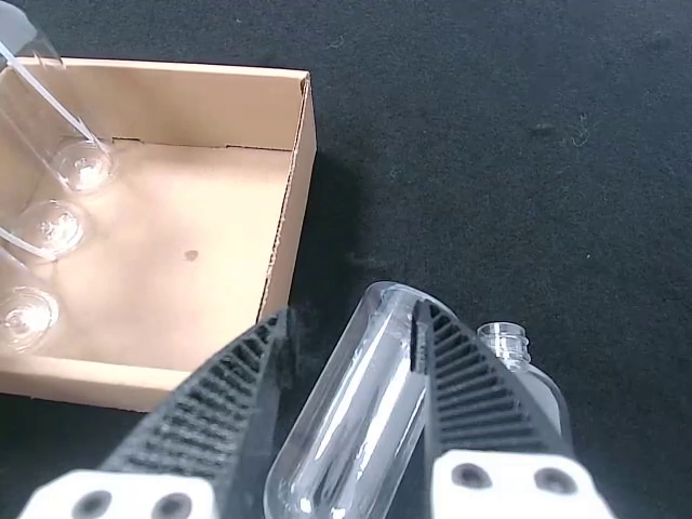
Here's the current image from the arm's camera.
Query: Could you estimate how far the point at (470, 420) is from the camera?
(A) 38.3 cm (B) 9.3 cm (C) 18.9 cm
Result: B
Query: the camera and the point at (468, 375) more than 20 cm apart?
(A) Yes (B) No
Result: B
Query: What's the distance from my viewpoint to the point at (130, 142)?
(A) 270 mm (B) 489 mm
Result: A
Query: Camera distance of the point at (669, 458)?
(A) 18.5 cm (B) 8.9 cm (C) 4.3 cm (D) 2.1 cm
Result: A
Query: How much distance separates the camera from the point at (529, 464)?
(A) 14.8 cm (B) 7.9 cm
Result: B
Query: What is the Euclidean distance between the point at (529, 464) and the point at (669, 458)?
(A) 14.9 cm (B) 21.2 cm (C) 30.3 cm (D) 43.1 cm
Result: A
